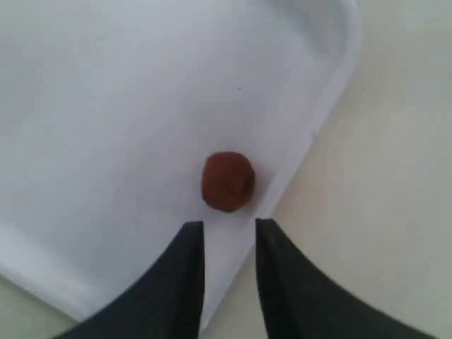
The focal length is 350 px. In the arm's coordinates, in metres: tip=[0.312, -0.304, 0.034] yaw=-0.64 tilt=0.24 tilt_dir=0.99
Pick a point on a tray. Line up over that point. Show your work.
Tray: pixel (84, 91)
Where the gripper would land: (229, 214)
Offset right in the image ≈ -0.071 m
Offset up in the image ≈ 0.055 m
Image right, in the arm's axes = (cos(yaw), sin(yaw)) = (cos(-0.64), sin(-0.64)) = (0.802, -0.597)
Image up, in the arm's axes = (-sin(yaw), cos(yaw)) = (0.597, 0.802)
Move = offset right × image right + offset up × image up = -0.071 × (0.802, -0.597) + 0.055 × (0.597, 0.802) = (-0.024, 0.086) m
New position = tip + move = (0.312, -0.304) + (-0.024, 0.086) = (0.288, -0.218) m
Length of the move = √((-0.024)² + 0.086²) = 0.089 m
Lined up to begin with (within 0.02 m)? 0.089 ≥ 0.02, so no
